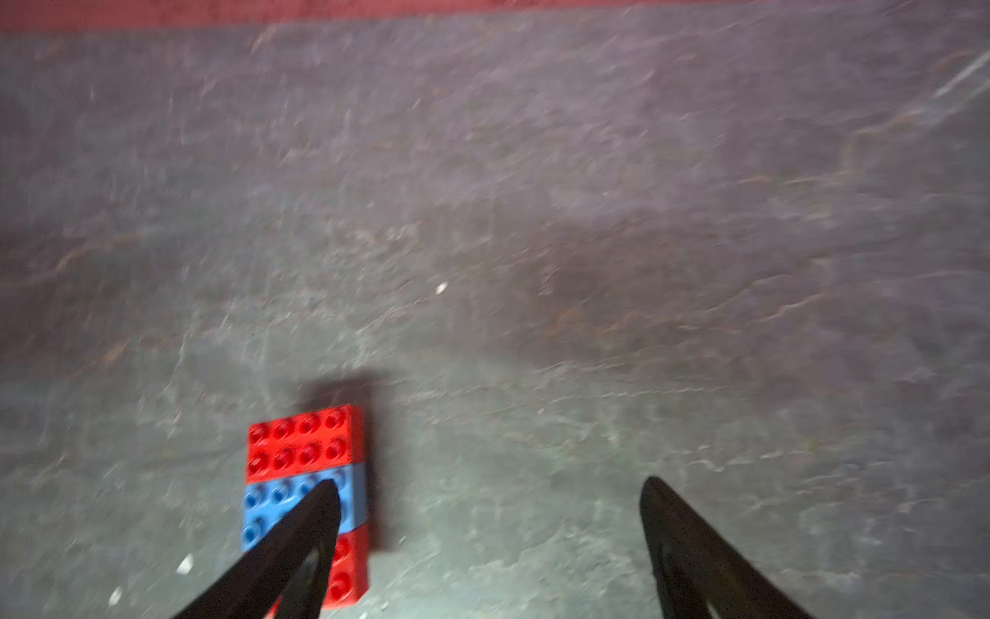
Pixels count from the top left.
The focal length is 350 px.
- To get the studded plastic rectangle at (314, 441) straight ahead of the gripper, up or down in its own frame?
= down
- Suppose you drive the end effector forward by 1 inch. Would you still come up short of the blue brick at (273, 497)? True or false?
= True.
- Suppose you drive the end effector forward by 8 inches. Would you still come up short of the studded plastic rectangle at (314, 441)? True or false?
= False.
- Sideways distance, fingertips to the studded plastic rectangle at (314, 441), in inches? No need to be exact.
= left by 4
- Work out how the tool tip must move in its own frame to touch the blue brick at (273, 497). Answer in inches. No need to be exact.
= left by 5, down by 4 and forward by 3
